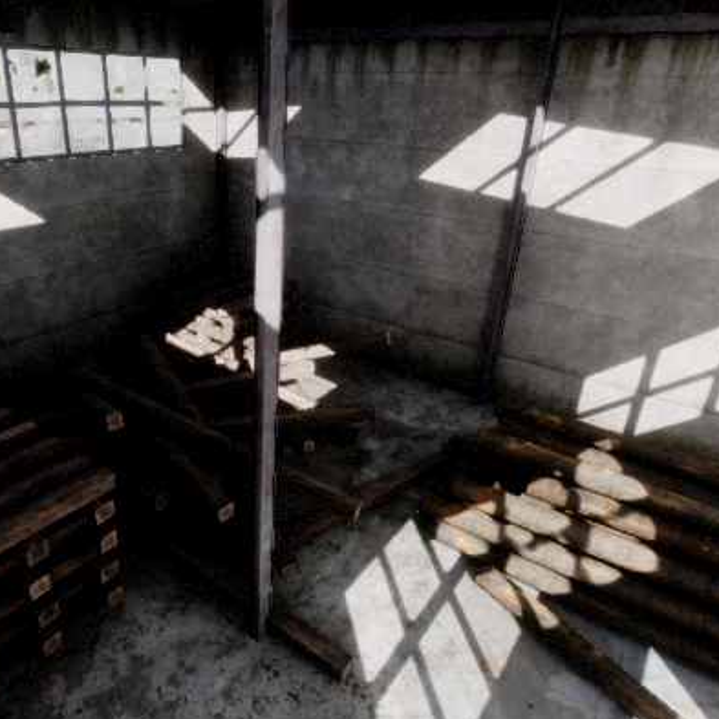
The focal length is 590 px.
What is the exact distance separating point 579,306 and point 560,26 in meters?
4.94

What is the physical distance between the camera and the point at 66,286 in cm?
1217

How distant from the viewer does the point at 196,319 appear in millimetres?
13260

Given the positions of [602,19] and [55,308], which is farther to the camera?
[55,308]

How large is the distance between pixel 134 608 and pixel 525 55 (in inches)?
438

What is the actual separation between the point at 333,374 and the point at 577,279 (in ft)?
18.4

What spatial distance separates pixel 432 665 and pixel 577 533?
2.55 metres

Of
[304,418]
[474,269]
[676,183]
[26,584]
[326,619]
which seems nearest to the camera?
[26,584]

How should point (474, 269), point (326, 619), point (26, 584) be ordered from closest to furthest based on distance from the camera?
point (26, 584) < point (326, 619) < point (474, 269)

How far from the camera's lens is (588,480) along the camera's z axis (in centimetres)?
830

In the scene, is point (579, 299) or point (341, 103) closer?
point (579, 299)

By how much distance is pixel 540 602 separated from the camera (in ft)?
27.8

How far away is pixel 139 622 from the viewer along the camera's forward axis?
23.7 feet

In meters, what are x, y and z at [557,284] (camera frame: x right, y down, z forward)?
(3.71, -1.48, 12.06)

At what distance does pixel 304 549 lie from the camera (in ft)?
28.8

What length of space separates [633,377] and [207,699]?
30.8 feet

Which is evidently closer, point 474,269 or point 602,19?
point 602,19

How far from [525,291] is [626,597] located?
6.18 meters

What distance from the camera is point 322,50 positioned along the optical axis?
12.8 metres

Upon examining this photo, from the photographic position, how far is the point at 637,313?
37.9ft

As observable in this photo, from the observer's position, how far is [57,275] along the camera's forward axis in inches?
468

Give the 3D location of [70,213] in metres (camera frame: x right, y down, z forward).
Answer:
(-6.24, -3.16, 11.75)

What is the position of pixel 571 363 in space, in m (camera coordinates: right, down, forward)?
(4.09, 0.05, 12.44)
